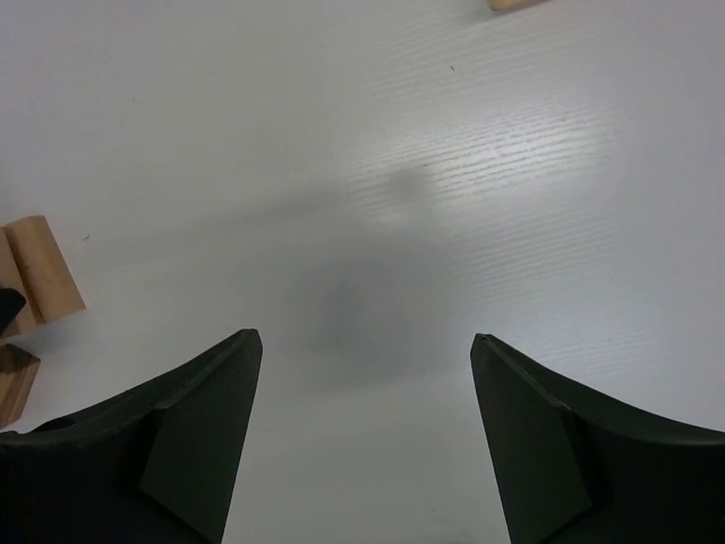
The camera's distance to point (18, 85) is greater than its distance to point (252, 341) by 0.166 m.
Point (207, 108) sits 0.299 m from the camera.
Between point (207, 108) and point (252, 341), the distance is 0.220 m.
